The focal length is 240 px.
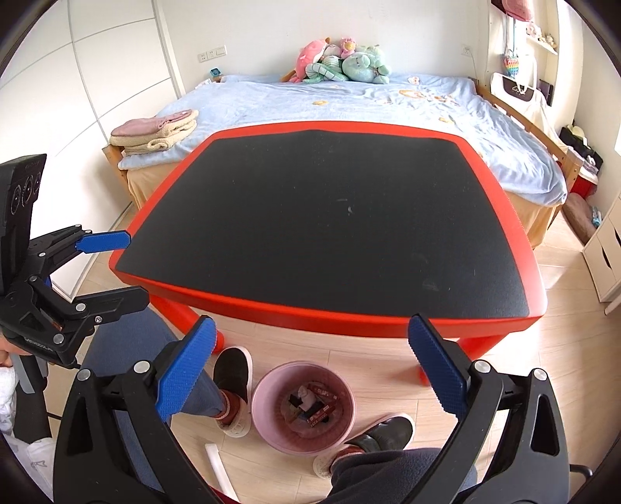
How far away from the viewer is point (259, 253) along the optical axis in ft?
0.998

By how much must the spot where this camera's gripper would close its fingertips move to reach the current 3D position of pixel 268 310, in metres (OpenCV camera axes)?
(-0.047, 0.028, 0.124)

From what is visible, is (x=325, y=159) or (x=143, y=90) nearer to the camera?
(x=325, y=159)

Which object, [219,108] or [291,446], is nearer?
[291,446]

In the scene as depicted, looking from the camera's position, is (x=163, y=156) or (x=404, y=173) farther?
(x=163, y=156)

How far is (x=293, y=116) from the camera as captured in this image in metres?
0.774

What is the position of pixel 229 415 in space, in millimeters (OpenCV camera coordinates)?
(-195, 397, 458)

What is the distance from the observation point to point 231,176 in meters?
0.434

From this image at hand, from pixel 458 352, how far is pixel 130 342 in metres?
0.318

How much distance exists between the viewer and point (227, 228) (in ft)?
1.117

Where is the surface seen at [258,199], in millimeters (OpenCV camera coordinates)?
(-84, -86, 377)

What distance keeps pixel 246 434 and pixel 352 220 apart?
63.5cm

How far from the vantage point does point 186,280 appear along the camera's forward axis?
28.9 centimetres

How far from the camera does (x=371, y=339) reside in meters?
0.664

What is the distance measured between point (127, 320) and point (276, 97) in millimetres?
1173

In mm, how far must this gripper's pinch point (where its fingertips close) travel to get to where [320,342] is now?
598

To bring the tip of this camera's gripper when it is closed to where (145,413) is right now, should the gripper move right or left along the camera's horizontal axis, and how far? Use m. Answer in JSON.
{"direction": "left", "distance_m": 0.049}

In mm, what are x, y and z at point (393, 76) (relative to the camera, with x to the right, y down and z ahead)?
(532, -1123, 1159)

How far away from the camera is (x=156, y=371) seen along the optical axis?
2.59 inches

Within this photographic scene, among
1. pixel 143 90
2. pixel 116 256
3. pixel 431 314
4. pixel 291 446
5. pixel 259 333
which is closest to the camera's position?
pixel 431 314

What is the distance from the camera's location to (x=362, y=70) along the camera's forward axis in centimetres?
104.6

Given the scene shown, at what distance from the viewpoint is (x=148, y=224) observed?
0.379 metres

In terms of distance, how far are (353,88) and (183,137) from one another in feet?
2.824

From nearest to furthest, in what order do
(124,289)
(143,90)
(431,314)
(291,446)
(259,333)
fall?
(124,289) → (431,314) → (291,446) → (259,333) → (143,90)

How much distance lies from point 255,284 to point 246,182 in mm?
223

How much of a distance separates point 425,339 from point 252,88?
1478 mm

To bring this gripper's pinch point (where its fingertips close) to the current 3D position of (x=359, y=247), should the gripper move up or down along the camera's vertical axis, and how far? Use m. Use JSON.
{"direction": "up", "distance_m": 0.042}
